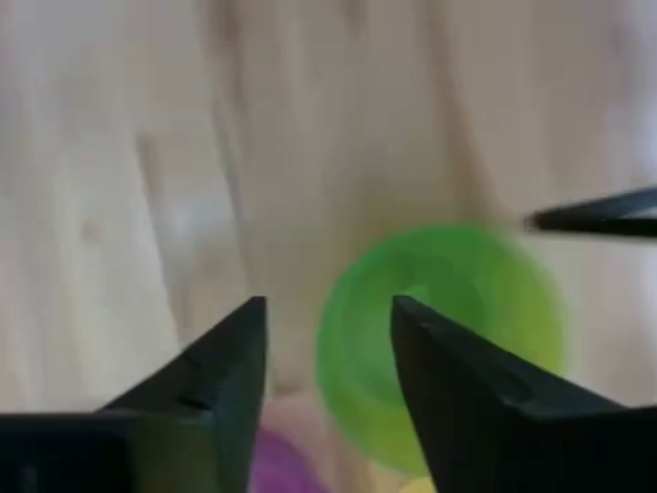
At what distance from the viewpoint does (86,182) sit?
0.741ft

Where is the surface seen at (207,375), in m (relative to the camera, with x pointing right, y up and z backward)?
(-0.018, -0.019, -0.066)

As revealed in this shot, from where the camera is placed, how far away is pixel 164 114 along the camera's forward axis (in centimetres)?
22.9

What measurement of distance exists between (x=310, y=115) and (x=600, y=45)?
0.541 feet

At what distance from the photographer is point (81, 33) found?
0.724 ft

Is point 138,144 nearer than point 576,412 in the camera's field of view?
No

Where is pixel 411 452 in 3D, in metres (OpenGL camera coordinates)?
(0.047, -0.117, -0.256)

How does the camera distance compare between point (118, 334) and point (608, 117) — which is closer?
point (118, 334)

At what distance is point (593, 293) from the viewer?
10.38 inches

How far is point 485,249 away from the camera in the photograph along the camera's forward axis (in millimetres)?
255

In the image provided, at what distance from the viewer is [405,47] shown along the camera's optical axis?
24.2cm

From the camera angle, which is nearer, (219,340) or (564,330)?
(219,340)

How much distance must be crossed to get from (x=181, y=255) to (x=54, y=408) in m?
0.109

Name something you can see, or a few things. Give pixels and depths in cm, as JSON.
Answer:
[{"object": "green bowl", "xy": [464, 284], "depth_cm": 25.5}]

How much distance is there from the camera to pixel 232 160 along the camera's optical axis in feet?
0.770

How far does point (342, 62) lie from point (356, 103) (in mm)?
23

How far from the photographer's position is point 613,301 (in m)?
0.266

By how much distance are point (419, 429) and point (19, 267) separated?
226 millimetres
